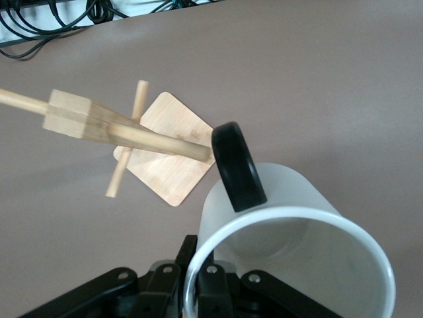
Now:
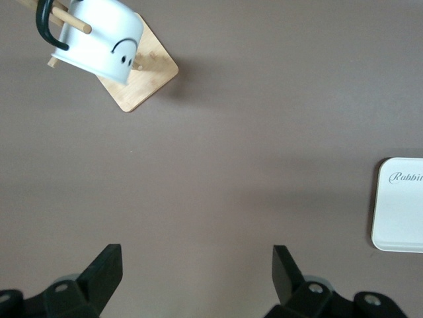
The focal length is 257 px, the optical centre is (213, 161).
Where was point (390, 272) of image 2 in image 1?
out of view
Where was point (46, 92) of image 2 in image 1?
[74, 204]
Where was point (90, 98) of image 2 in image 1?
[128, 199]
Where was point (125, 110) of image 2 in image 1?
[174, 205]
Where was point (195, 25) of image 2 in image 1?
[234, 90]
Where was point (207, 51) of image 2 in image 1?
[255, 115]
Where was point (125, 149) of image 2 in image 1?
hidden
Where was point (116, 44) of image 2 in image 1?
moved
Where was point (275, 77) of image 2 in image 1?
[340, 126]
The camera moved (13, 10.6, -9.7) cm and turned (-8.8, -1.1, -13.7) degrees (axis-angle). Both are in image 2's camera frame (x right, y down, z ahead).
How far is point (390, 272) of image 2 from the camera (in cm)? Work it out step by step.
Match in image 1: out of view, so can't triangulate
Depth by eye ≈ 61.1 cm
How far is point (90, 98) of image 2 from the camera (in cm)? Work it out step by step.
Match in image 1: (128, 199)
Lens distortion: small
Without the rotation = (128, 199) rotated by (8.8, 1.1, 13.7) degrees = (132, 139)
Disparity in x = 132 - 90 = 42 px
Pixels from centre = 132 - 213 = -81 px
Depth = (focal length × move right - pixels from centre × move ahead) / disparity = (257 × 13 - (-81) × (-9.7)) / 42 = (3341 - 785.7) / 42 = 2555.3 / 42 = 60.8 cm
